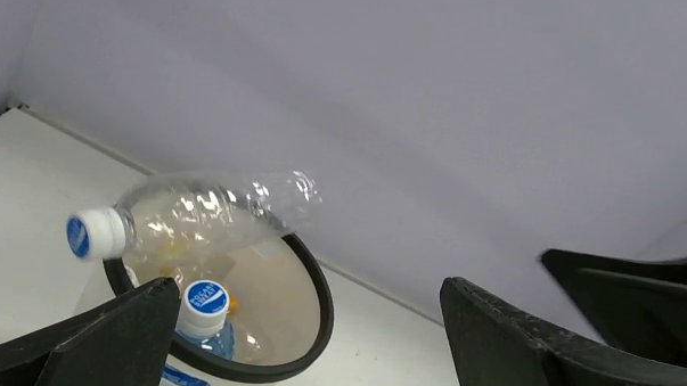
[request] From the fingertips, how far forward (along the gripper axis) is the blue-capped bottle seen at (204, 325)? (Unit: cm) Tell me briefly.
[reply] 5.1 centimetres along the approach axis.
[request] How big is the gap between the gripper tips and the blue label seen at (191, 384)? (Unit: cm) Tell me briefly.
[reply] Around 18.1 centimetres to the blue label seen at (191, 384).
[request] For the blue-capped bottle seen at (204, 325), what's the left/right correction for the gripper? (Unit: cm) Reply in plain English.
[reply] 7.0 centimetres left to line up with the blue-capped bottle seen at (204, 325).
[request] What direction, left or right, puts the gripper in line with the bin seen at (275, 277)? Tell me briefly.
[reply] Left for the bin.
